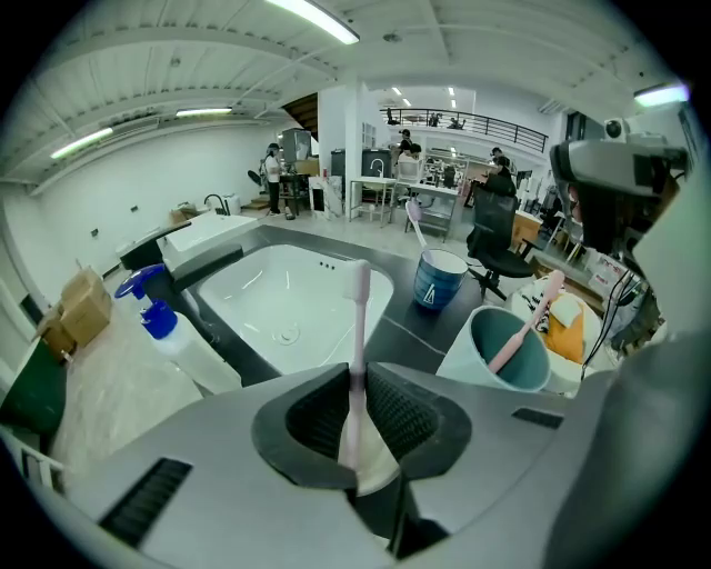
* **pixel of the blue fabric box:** blue fabric box not found
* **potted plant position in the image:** no potted plant in this image
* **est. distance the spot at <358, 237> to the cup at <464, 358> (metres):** 2.61
